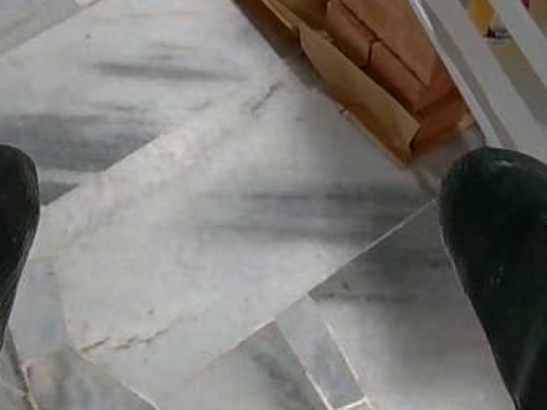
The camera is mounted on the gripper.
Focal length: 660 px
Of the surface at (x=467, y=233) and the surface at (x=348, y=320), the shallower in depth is the surface at (x=467, y=233).
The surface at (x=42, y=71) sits 97.7 cm from the camera.
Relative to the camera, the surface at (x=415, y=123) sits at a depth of 82.0 cm.
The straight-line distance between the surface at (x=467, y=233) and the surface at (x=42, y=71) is 98.4 cm.
